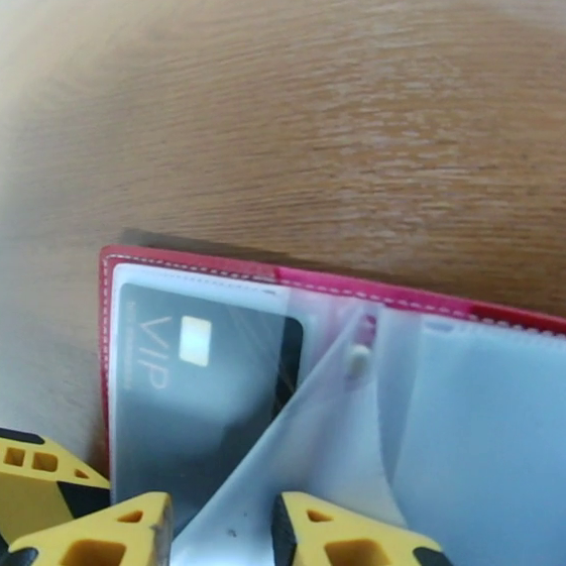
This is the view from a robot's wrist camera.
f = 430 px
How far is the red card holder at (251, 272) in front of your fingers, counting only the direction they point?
33 mm
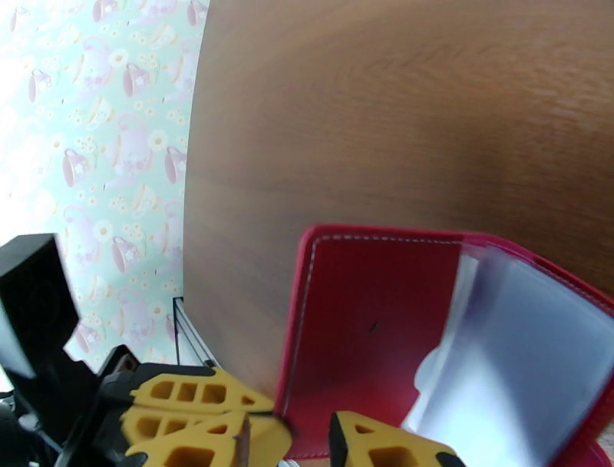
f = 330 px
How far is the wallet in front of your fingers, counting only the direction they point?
40 mm
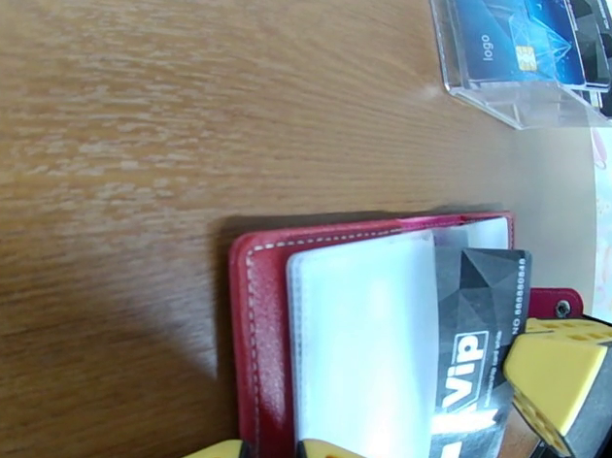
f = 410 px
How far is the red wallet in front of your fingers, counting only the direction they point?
20 mm
